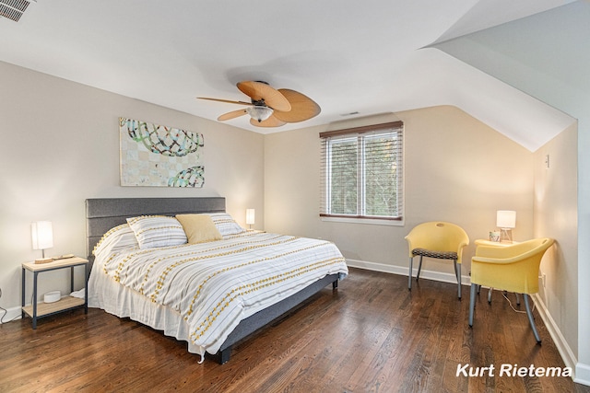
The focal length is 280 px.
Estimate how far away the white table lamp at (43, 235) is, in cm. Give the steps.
Opposite edges: (42, 220), (42, 249)
Physical size ≈ 29.1 cm
Size in the image = 249 - 220 = 29 px
Depth = focal length * physical size / size in the image = 280 * 29.1 / 29 = 281.0 cm
